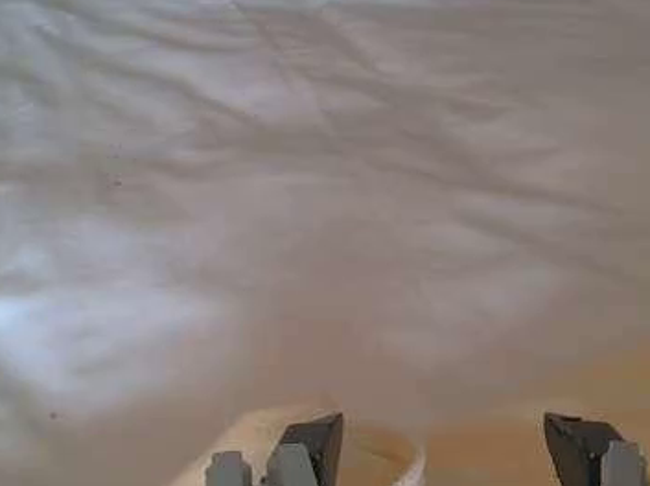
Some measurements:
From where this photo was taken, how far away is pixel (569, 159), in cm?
47.0 centimeters.

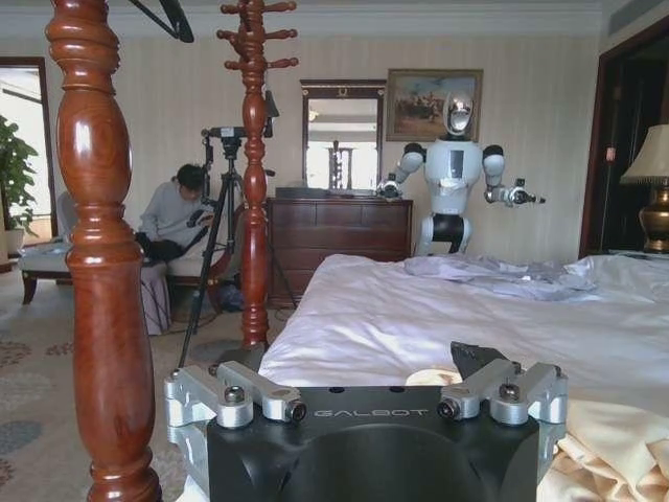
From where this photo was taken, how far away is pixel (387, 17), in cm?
348.9 centimeters.

